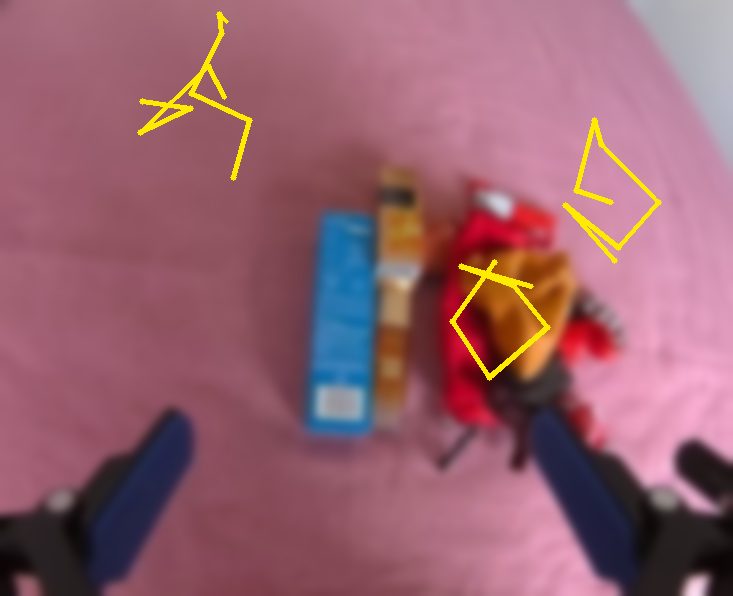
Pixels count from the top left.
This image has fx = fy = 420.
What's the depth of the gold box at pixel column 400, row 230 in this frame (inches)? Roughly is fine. It's roughly 13 inches from the lens.
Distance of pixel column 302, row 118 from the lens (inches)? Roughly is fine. It's roughly 17 inches from the lens.
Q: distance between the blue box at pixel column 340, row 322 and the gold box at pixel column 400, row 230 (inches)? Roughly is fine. Roughly 4 inches in a straight line.
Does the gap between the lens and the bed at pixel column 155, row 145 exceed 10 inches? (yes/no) Yes
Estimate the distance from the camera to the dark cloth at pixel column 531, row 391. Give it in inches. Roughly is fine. Depth: 12 inches.
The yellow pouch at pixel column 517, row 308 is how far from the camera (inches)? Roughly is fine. Estimated at 12 inches.
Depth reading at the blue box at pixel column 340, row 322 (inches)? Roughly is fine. About 12 inches.
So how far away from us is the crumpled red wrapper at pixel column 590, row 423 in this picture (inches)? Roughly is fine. 13 inches, roughly.
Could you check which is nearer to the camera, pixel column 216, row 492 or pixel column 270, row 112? Pixel column 216, row 492 is closest.
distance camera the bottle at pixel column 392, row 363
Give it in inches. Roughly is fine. Roughly 13 inches from the viewpoint.
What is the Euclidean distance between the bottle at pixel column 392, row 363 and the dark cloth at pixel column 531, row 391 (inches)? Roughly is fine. Roughly 5 inches.
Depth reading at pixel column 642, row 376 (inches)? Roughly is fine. I'd say 16 inches.
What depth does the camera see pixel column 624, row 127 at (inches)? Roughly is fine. Estimated at 23 inches.
